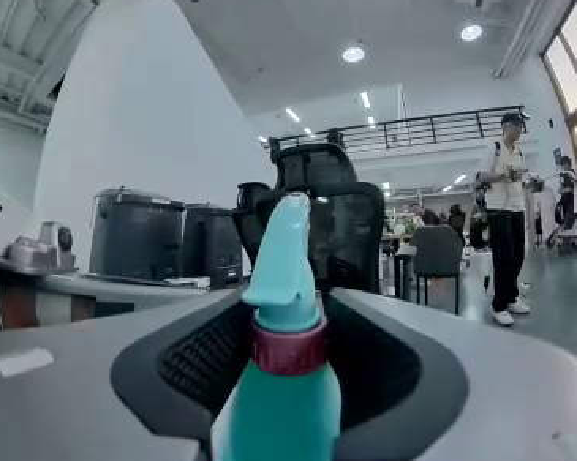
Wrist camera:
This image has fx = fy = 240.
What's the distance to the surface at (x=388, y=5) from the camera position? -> About 3287 millimeters.
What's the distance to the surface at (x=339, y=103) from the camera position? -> About 6150 millimeters.
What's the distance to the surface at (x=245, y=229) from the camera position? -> About 1538 millimeters.
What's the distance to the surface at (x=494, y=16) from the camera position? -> About 2610 millimeters.
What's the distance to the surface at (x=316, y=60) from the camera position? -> About 5133 millimeters.
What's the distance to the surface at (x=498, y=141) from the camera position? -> About 1533 millimeters.
